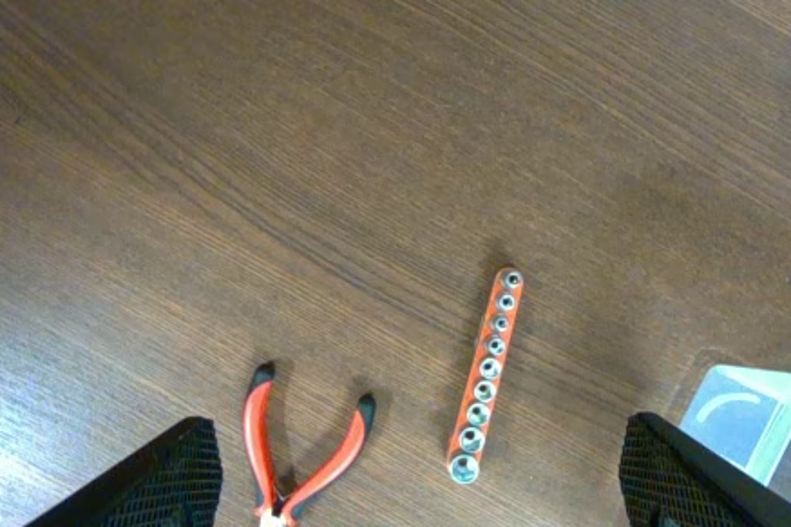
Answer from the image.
Find the left/right offset of the pliers at 281,507 relative to the tips of the gripper. (Unit: m) A rough figure will do. Format: JSON Use signs: + is right.
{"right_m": -0.08}

Give the along-axis distance from the fingertip plane to the pliers at 281,507. (Unit: m) A rough figure will do. Format: JSON
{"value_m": 0.16}

